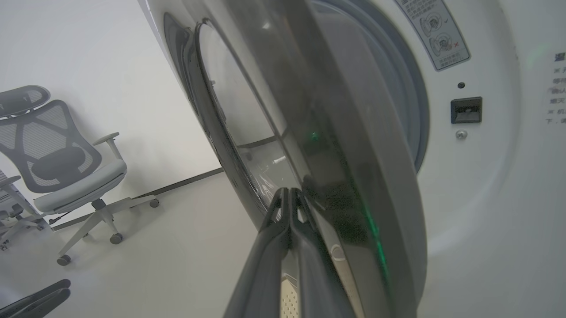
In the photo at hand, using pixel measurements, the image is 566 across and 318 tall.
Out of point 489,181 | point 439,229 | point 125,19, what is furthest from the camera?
point 125,19

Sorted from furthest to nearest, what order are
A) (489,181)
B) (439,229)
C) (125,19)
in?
(125,19), (439,229), (489,181)

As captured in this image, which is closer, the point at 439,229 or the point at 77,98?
the point at 439,229

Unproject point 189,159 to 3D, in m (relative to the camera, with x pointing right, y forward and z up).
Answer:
(-0.742, 1.727, -0.018)

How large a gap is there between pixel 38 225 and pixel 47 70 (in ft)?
4.410

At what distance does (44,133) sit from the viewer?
1.453m

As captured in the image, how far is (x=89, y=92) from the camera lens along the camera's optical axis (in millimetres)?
1480

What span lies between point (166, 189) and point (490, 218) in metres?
1.979

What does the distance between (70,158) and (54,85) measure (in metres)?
0.522

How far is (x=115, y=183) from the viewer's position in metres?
1.397

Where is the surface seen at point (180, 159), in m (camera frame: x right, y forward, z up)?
(-0.809, 1.727, -0.018)

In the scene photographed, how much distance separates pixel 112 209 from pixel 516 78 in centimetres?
212.7

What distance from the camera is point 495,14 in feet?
0.404

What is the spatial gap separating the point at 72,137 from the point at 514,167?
2.200m

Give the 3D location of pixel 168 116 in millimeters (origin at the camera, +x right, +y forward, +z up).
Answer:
(-832, 1579, 299)

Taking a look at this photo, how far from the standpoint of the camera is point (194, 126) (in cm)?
161.1

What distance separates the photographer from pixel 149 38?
136.6 centimetres

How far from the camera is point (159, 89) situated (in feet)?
4.911

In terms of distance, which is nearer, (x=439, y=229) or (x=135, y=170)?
(x=439, y=229)

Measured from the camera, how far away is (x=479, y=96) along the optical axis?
0.149m

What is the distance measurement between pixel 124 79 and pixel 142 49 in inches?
9.84

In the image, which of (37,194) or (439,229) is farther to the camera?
(37,194)

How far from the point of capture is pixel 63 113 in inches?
58.64
